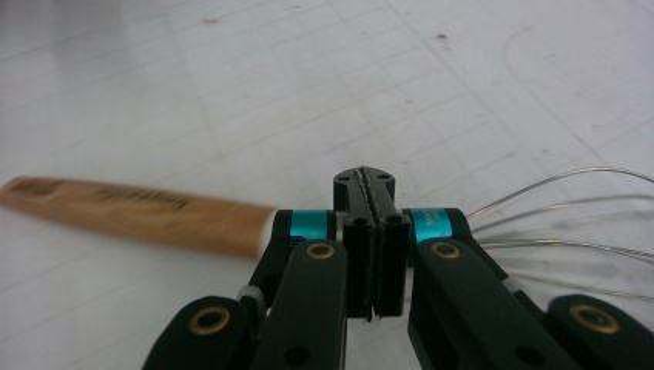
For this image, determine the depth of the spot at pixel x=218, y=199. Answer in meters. Around 0.140 m.
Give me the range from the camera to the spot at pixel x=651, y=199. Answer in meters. Around 0.136 m.
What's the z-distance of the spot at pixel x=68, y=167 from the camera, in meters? Around 0.155 m.
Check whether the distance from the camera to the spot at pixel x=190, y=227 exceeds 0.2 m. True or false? False.
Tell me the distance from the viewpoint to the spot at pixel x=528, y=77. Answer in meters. Around 0.170 m.
